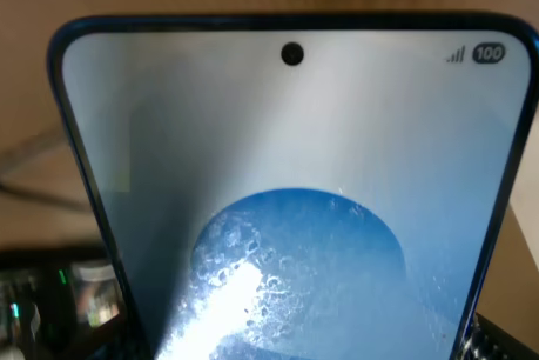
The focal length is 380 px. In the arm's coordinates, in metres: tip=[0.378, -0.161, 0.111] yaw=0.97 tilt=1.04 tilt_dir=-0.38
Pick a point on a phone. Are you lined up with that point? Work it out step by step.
Phone: pixel (301, 221)
Spot straight below the gripper: (299, 332)
Gap right in the picture ≈ 0.009 m
Gap up in the picture ≈ 0.027 m
Picture right, in the arm's axes = (cos(yaw), sin(yaw)) = (cos(0.97), sin(0.97)) = (0.565, 0.825)
Picture up, in the arm's axes = (-sin(yaw), cos(yaw)) = (-0.825, 0.565)
Move = gap right × picture right + gap up × picture up = 0.009 × (0.565, 0.825) + 0.027 × (-0.825, 0.565) = (-0.017, 0.023) m
Target = tip + move = (0.378, -0.161) + (-0.017, 0.023) = (0.361, -0.138) m
Length of the move = √((-0.017)² + 0.023²) = 0.029 m
Lined up (within 0.02 m)? 0.029 ≥ 0.02, so no
